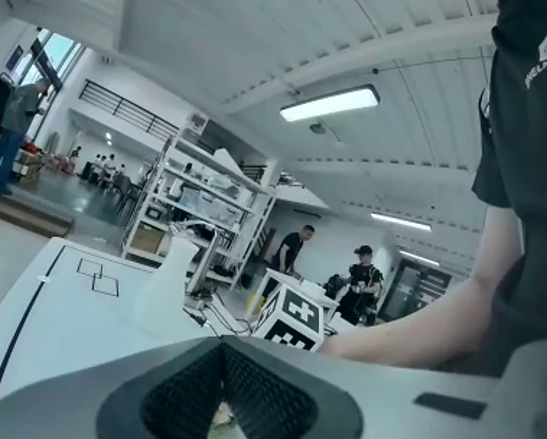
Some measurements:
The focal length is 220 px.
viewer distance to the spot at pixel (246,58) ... 2.20 m
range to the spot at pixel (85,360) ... 0.21 m
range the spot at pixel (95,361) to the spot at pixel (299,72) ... 2.63 m
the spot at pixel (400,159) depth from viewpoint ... 2.96 m
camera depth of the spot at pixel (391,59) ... 1.50 m
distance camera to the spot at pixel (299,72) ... 2.09 m
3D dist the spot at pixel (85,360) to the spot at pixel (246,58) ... 2.88 m
